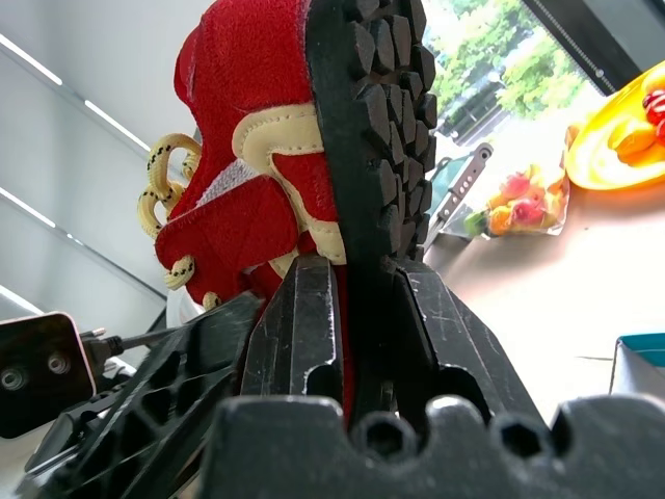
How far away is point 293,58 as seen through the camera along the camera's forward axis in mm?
79

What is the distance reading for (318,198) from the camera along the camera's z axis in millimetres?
88

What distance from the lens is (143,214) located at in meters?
0.140

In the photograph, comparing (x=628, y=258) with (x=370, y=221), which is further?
(x=628, y=258)

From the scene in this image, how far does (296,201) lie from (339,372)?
0.151 feet

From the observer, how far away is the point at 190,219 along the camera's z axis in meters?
0.117

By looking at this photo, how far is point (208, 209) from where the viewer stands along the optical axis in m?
0.111

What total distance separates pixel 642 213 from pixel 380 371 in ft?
1.372

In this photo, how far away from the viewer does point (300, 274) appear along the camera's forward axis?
0.274 feet

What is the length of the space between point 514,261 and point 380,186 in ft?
1.378

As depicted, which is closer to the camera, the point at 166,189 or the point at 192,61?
the point at 192,61

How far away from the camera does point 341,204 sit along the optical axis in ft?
0.279

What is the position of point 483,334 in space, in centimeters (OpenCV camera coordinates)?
(2.6, 1.4, 6.8)

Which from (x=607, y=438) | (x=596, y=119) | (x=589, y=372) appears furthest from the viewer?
(x=596, y=119)

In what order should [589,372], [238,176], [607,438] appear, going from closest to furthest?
[607,438], [238,176], [589,372]

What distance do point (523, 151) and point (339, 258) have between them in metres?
0.538

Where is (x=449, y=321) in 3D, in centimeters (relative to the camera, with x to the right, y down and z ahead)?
(2.0, 1.2, 6.9)

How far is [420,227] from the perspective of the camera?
120 millimetres

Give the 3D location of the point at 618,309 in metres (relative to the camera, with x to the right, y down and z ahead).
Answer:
(0.235, 0.050, 0.331)

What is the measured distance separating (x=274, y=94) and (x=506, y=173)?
0.518 m

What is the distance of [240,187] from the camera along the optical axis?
0.102 metres

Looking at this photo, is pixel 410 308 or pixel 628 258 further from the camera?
pixel 628 258

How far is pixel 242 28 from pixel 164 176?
0.218 feet
